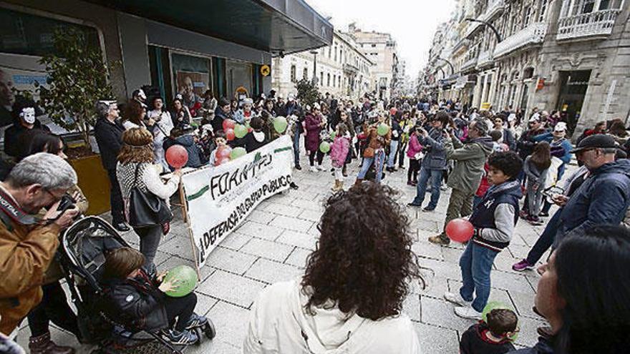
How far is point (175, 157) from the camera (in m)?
3.490
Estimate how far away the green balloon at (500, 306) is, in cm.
220.3
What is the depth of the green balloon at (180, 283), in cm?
229.9
